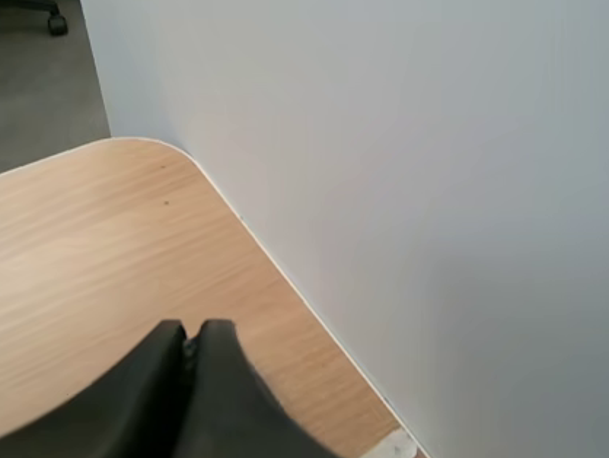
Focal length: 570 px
Quick one: point column 375, row 152 nearer the lens than point column 599, row 61? Yes or no? no
Quick one: point column 131, row 206 nearer the lens than point column 440, row 438? Yes or no? no
Quick one: point column 124, row 121 nearer the lens than point column 491, row 6? Yes or no? no
Report the depth value at point column 443, row 194. Measure in inches. From the viewpoint of this photo, point column 443, row 194 is 5.9 inches away.
what's the real distance point column 491, row 6 to point column 440, row 438
Measure in inches. The distance of point column 491, row 6 from point column 440, row 438 is about 5.9 inches.
Measure how far point column 124, row 121 and point column 131, row 206 are from each other. Measure in inches. The direct distance between point column 124, row 121 and point column 131, row 206 works out to 5.7 inches.
